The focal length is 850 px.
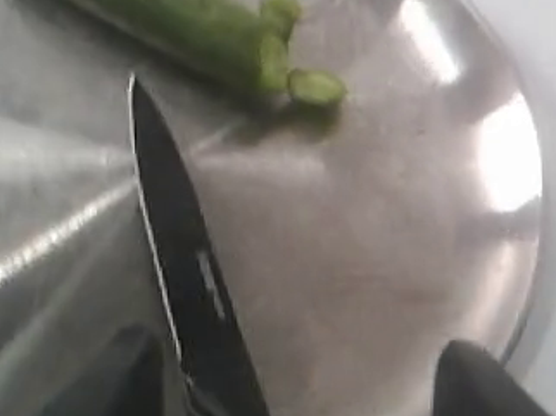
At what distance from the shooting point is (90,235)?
291 mm

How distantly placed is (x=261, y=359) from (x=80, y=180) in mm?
92

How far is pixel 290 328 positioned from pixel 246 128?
0.08m

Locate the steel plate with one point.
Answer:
(456, 161)

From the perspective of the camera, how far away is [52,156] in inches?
12.11

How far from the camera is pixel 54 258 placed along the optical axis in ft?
0.94

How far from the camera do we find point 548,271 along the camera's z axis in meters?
0.29

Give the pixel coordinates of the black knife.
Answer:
(189, 264)

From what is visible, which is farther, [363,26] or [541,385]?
[363,26]

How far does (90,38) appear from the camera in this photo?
0.34 metres

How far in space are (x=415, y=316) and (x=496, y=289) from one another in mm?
30

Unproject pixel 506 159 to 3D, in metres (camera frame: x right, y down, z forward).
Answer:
(0.086, -0.018, 0.315)

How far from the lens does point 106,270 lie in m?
0.28

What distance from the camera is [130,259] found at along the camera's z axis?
286 mm

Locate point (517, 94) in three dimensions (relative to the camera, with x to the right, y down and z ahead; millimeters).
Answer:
(94, -45, 331)

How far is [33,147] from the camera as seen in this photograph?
0.31 metres

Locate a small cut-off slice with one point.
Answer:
(318, 85)

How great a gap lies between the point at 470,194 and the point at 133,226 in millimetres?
121
